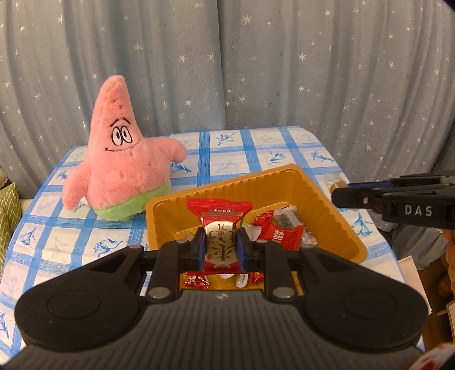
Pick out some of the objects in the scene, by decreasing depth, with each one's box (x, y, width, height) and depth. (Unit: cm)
- clear plastic snack packet: [323, 172, 24, 17]; 43.4 cm
- yellow plastic basket: [145, 164, 222, 99]; 33.5 cm
- pink starfish plush toy: [62, 75, 124, 146]; 29.9 cm

